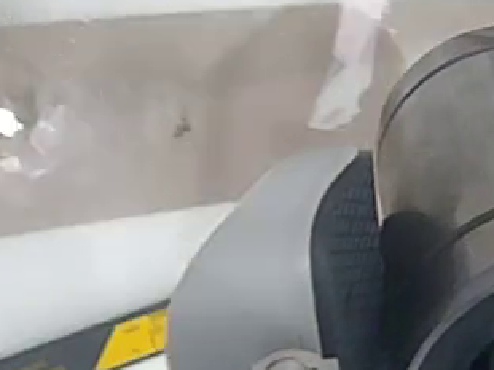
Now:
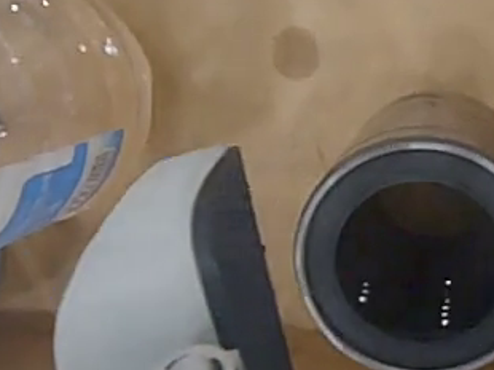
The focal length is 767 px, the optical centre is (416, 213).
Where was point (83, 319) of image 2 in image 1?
moved
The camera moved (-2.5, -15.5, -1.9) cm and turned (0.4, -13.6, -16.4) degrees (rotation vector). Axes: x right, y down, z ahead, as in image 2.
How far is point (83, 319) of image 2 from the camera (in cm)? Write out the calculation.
In image 1: it moved, so can't triangulate
Estimated depth ≈ 10.6 cm
